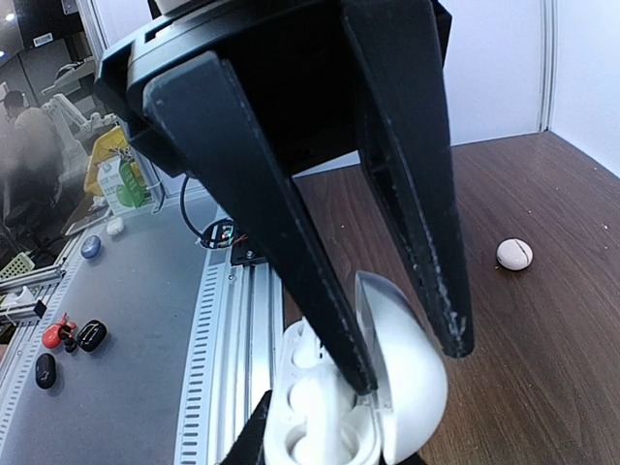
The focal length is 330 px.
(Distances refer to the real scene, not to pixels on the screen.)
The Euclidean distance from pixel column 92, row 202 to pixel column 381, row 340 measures 102 cm.
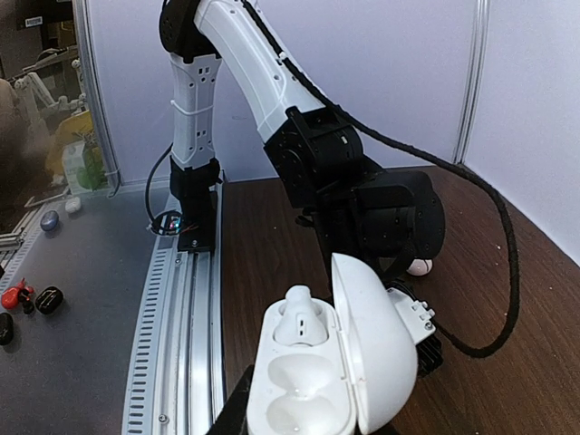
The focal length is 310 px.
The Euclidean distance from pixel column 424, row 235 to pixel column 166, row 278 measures 41 cm.
